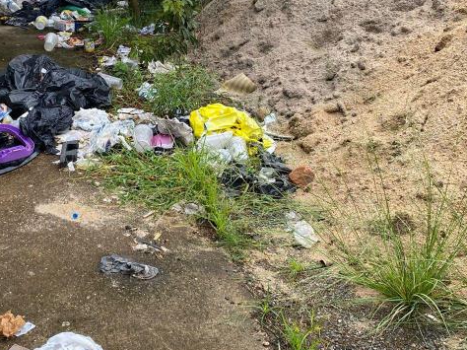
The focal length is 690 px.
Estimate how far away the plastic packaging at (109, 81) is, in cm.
630.5
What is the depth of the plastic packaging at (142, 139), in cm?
505.9
